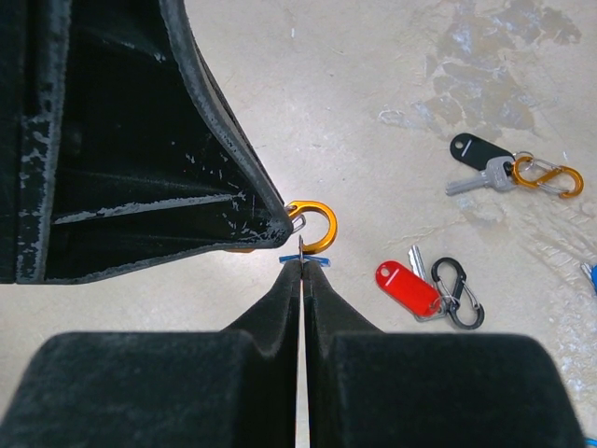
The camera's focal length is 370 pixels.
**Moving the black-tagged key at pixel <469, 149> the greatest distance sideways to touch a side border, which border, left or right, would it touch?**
left

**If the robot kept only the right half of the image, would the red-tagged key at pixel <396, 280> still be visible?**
yes

